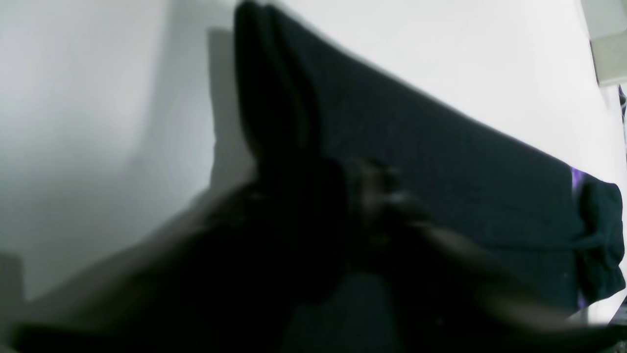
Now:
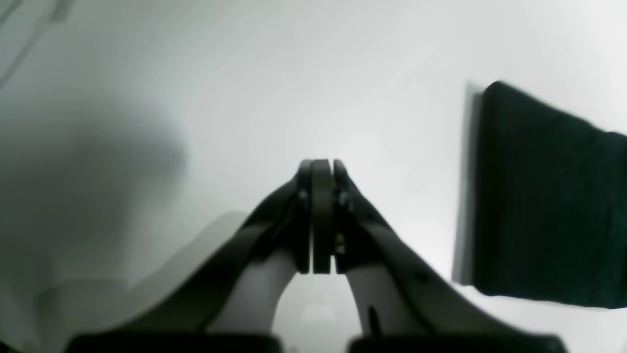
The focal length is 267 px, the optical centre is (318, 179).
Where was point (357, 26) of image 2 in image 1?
out of view
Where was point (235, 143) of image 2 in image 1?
out of view
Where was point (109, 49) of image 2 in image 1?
out of view
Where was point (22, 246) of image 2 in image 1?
out of view
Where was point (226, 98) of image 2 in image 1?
out of view
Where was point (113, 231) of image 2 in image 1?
out of view
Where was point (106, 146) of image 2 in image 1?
out of view
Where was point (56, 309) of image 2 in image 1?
out of view
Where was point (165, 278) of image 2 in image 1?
out of view
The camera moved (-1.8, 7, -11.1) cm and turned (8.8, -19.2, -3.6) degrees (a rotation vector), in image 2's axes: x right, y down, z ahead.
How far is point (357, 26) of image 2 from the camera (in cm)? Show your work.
Match in image 1: out of view, so can't triangulate
Estimated depth ≈ 22.7 cm
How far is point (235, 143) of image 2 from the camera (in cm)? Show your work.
Match in image 1: out of view, so can't triangulate
Estimated depth ≈ 19.3 cm
